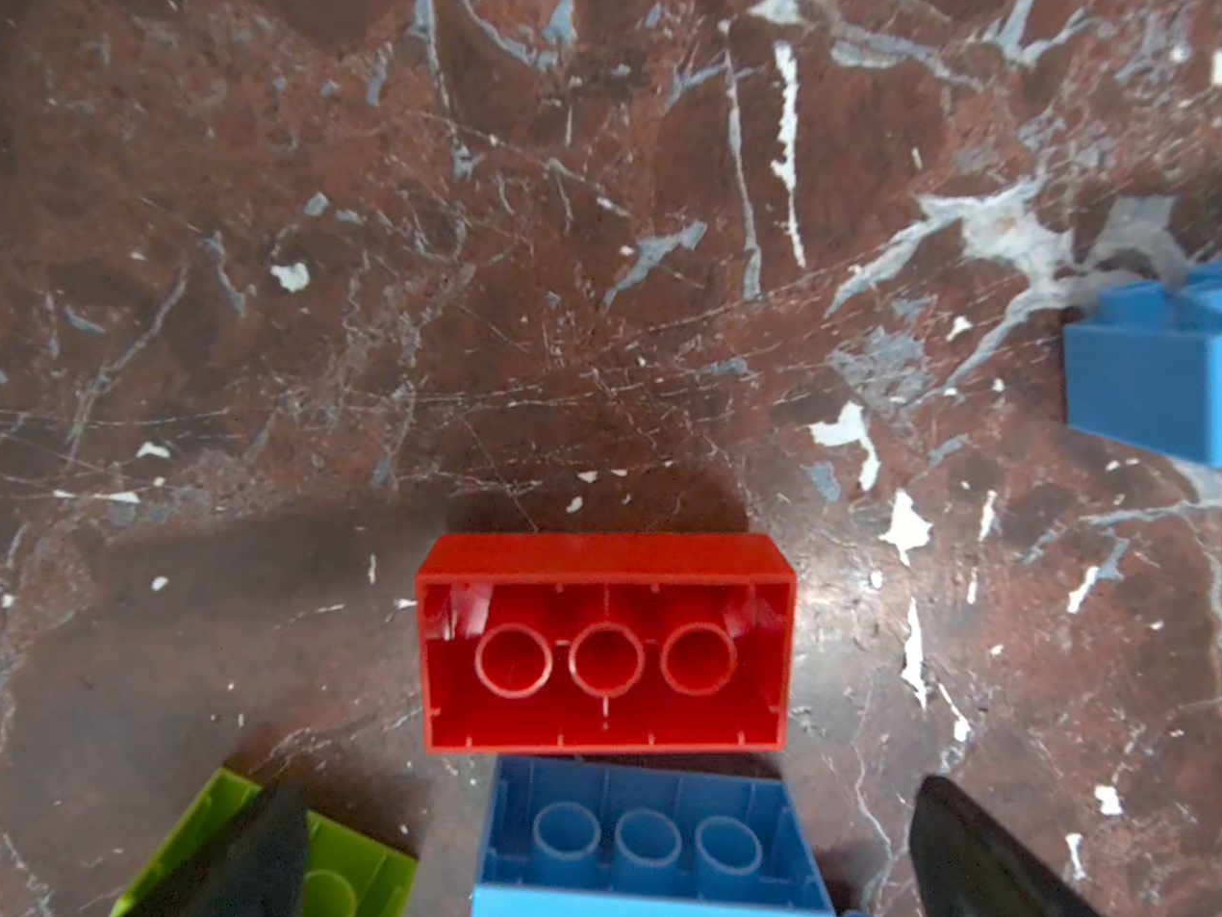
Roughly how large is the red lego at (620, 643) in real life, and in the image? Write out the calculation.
Real size ≈ 6.4 cm
Endpoints: (420, 643), (791, 643)
Size in pixels = 791 - 420 = 371 px
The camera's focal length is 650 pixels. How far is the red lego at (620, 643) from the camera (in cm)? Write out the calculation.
Depth = focal length · real size / size in pixels = 650 · 6.4 / 371 = 11.2 cm
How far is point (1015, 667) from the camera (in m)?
0.140
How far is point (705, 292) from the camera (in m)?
0.121
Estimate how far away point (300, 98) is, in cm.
11.2
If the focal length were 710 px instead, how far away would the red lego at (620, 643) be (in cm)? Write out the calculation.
Depth = focal length · real size / size in pixels = 710 · 6.4 / 371 = 12.2 cm
